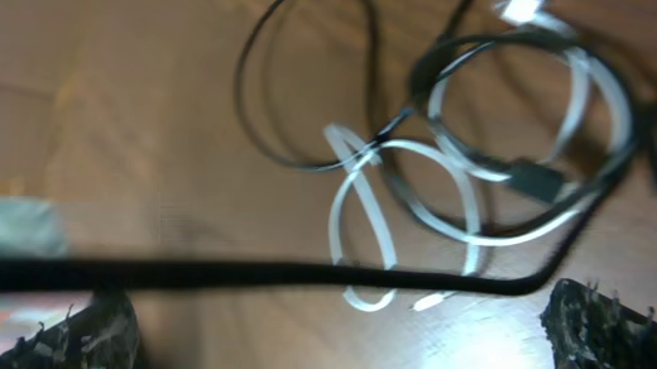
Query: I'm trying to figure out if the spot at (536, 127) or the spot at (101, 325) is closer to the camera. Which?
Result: The spot at (101, 325), by the look of it.
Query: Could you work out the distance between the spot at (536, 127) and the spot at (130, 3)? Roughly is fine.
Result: Close to 22 inches.
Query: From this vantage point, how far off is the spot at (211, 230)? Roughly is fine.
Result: About 15 inches.
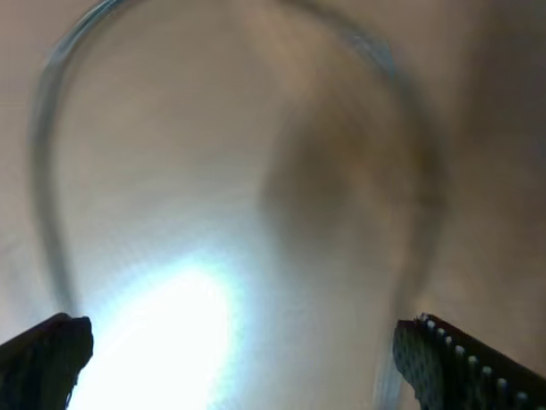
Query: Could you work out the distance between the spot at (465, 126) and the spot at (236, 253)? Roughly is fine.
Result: Close to 5 inches.
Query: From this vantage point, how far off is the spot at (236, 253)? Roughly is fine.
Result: About 7 inches.
